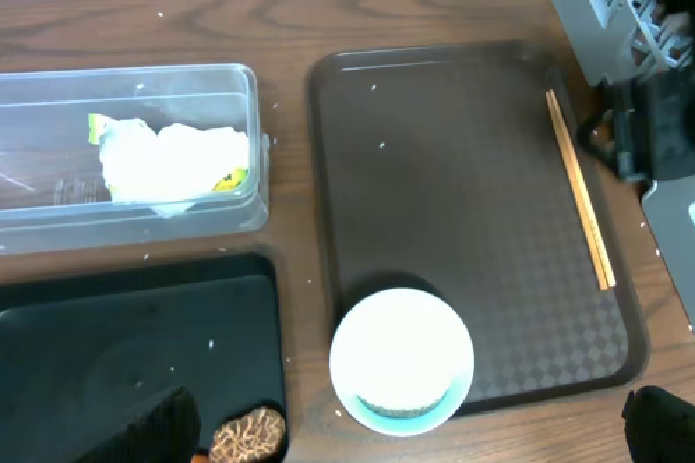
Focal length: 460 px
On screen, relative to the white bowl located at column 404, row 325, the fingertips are lower.
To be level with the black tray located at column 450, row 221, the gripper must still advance 368 mm.
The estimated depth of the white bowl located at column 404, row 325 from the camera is 415 mm.
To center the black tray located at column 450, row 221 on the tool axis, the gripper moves 36 mm right and 107 mm down.
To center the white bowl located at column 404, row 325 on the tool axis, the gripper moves 10 mm left and 171 mm down.
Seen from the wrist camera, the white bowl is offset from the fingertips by 10 mm left.
